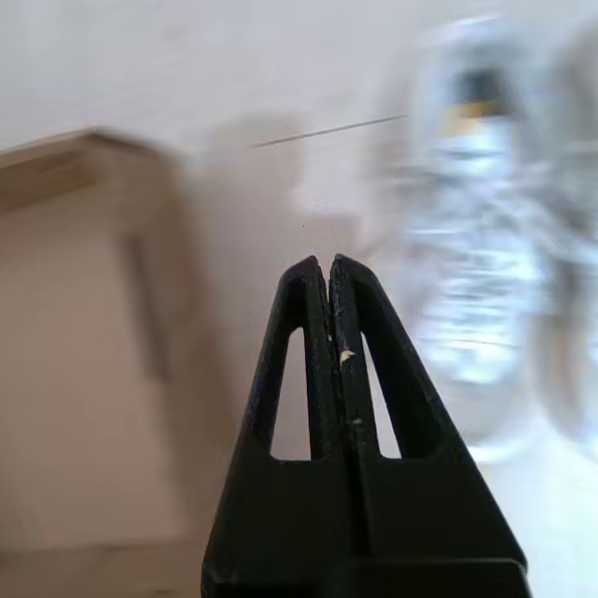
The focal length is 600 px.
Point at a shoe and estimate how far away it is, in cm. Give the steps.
Location: (470, 287)
Edge pixels: (401, 239), (539, 242)
Size in the image = √((539 - 401)² + (242 - 239)²) = 138 px
Real size ≈ 9.3 cm
Distance = focal length × real size / size in the image = 600 × 9.3 / 138 = 40.4 cm
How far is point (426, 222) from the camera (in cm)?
42.8
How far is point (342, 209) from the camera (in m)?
0.445
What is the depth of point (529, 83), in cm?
39.5
